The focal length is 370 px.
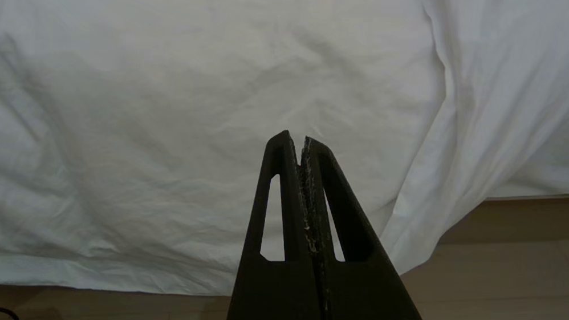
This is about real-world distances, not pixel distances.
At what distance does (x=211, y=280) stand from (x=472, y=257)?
2.067 ft

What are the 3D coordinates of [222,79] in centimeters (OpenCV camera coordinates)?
(-6.4, -8.2, 37.6)

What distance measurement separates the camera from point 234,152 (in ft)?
1.32

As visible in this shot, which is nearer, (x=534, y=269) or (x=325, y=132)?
(x=325, y=132)

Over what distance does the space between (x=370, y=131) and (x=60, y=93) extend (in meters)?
0.33

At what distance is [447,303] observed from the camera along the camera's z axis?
775 millimetres

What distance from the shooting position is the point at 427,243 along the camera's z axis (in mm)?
400

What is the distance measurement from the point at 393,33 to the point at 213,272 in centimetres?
35.7

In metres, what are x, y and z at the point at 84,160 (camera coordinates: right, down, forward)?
(-0.228, 0.000, 0.412)

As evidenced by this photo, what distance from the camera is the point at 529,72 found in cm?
35.6

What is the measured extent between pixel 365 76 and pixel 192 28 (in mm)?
184

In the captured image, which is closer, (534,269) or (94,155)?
(94,155)

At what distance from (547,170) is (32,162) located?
0.66 metres

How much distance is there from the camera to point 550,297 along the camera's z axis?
2.571 ft

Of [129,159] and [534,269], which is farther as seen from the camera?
[534,269]

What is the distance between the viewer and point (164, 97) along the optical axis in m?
0.38

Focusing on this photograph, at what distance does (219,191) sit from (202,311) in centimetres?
44.8

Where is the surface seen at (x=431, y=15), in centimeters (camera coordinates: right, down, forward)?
(15.3, -15.0, 39.0)

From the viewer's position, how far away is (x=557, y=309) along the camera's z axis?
30.26 inches

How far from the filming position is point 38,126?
0.41 meters

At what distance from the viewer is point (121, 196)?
428mm
